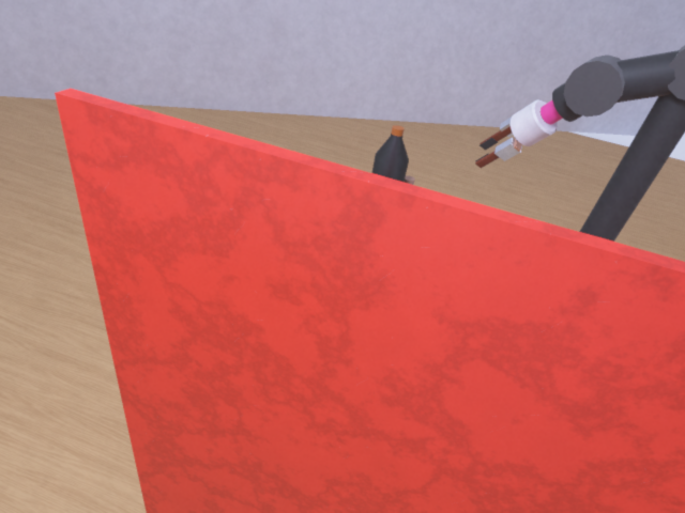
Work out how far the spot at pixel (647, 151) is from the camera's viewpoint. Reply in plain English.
Seen from the camera, the spot at pixel (647, 151) lies at a depth of 85.8 centimeters.
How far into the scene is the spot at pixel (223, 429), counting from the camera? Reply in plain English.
The spot at pixel (223, 429) lies at roughly 70.6 centimeters from the camera.
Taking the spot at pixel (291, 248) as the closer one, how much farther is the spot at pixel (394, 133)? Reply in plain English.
The additional distance from the camera to the spot at pixel (394, 133), beyond the spot at pixel (291, 248), is 66.1 centimeters.
